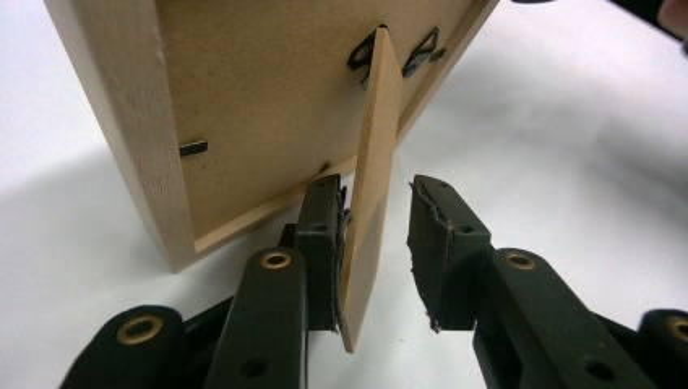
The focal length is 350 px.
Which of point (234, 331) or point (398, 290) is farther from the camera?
point (398, 290)

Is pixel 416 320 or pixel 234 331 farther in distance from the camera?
pixel 416 320

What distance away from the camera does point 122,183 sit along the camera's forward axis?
13.9 centimetres

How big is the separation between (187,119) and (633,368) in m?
0.092

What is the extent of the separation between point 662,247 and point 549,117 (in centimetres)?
10.1

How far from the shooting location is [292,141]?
121mm

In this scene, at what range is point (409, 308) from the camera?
0.462ft

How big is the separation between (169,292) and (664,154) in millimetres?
323

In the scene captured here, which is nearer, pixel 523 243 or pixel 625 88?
pixel 523 243

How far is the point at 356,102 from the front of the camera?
12.1cm

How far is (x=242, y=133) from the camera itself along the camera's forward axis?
99 mm

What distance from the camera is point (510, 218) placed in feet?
0.594

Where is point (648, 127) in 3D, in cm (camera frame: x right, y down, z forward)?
(23.2, -5.2, 26.6)

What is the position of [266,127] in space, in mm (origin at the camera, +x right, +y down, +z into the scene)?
(-23, -20, 105)

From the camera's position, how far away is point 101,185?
0.136 m

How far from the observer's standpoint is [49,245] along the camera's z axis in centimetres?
12.1

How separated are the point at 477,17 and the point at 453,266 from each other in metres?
0.107
